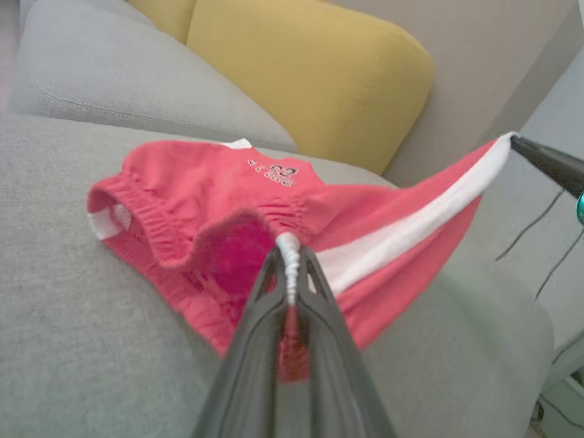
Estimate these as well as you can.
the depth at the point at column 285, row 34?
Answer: Approx. 915 millimeters
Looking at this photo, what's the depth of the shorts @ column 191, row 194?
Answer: Approx. 201 millimeters
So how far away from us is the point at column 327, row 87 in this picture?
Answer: Approx. 788 millimeters
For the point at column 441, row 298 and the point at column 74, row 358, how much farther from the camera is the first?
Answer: Approx. 191 millimeters
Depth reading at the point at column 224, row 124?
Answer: Approx. 618 millimeters
